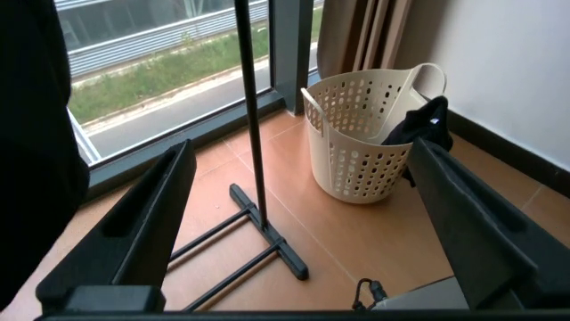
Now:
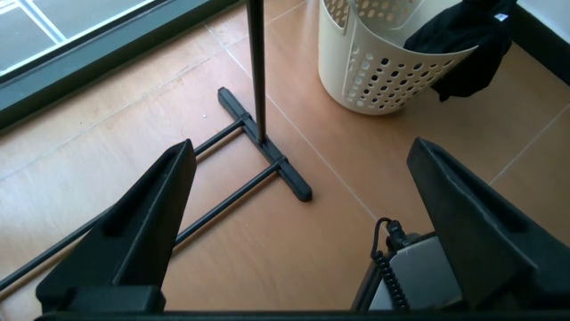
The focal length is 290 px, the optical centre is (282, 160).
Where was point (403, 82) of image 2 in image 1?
[373, 170]
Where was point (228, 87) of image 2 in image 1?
[238, 183]
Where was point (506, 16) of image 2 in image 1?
[437, 120]
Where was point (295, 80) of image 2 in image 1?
[293, 178]
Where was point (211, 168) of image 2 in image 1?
[220, 250]
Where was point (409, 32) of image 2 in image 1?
[382, 139]
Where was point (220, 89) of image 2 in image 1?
[231, 185]
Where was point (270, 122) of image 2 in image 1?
[271, 210]
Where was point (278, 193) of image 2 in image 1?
[277, 272]
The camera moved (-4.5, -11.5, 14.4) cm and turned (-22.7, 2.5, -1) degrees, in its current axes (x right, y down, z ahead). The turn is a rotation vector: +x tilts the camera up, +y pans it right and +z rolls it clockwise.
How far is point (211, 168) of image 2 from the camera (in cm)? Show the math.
Same point in image 1: (220, 250)
Lens distortion: small
Without the rotation = (220, 250) rotated by (22.7, -2.5, 1) degrees = (209, 131)
Parallax in y = 131 - 168 = -37 px
Pixels from centre = 131 - 160 = -29 px
Depth = (focal length * move down - pixels from centre * move ahead) / parallax = (290 * (-11.5) - (-29) * 14.4) / (-37) = (-3335 - (-417.6)) / (-37) = -2917.4 / (-37) = 78.8 cm
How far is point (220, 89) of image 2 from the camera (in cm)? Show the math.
Same point in image 1: (231, 185)
Lens distortion: small
Without the rotation = (231, 185) rotated by (22.7, -2.5, 1) degrees = (216, 66)
Parallax in y = 66 - 89 = -23 px
Pixels from centre = 66 - 160 = -94 px
Depth = (focal length * move down - pixels from centre * move ahead) / parallax = (290 * (-11.5) - (-94) * 14.4) / (-23) = (-3335 - (-1353.6)) / (-23) = -1981.4 / (-23) = 86.1 cm
